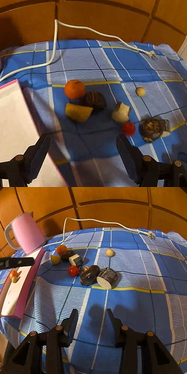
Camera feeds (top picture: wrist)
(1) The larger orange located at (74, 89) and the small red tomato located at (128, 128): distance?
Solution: 118 millimeters
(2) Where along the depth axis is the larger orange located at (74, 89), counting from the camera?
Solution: 204 millimeters
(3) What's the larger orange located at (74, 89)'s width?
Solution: 40 millimeters
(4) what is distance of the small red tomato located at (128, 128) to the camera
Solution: 186 millimeters
